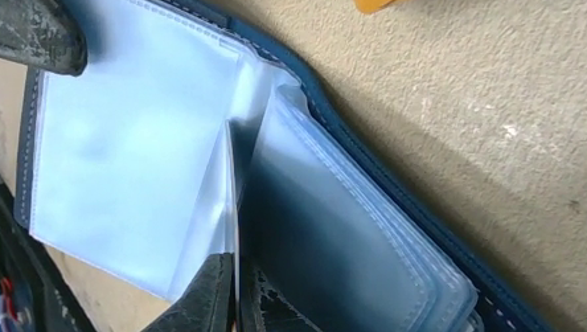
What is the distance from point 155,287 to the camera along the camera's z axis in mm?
179

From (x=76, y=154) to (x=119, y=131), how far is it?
0.02 meters

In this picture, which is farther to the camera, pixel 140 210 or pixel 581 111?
pixel 140 210

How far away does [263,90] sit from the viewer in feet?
0.45

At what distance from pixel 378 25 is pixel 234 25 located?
0.04 metres

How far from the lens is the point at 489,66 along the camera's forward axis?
0.10 m

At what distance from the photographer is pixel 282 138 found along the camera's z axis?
129mm

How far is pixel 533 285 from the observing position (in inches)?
3.95

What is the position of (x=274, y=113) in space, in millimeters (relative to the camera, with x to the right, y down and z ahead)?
(-5, -12, 131)

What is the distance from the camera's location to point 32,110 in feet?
0.52

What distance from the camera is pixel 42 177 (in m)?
0.17

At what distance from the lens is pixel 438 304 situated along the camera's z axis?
102 mm

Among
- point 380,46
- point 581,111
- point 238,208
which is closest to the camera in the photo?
point 581,111

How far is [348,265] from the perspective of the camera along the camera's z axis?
0.12 meters

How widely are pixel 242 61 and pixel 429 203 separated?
0.185 ft

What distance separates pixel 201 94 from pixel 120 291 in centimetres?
15.8

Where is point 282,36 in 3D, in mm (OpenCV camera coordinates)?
(-3, -31, 137)

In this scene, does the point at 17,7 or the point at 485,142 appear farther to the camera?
the point at 17,7

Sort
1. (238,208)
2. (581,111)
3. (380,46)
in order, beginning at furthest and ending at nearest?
(238,208) → (380,46) → (581,111)

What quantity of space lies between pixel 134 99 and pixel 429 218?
8.5 cm

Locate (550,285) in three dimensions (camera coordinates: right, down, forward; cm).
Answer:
(4.2, 2.0, 9.8)

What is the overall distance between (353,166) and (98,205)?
0.294ft

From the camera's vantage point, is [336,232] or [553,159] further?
[336,232]
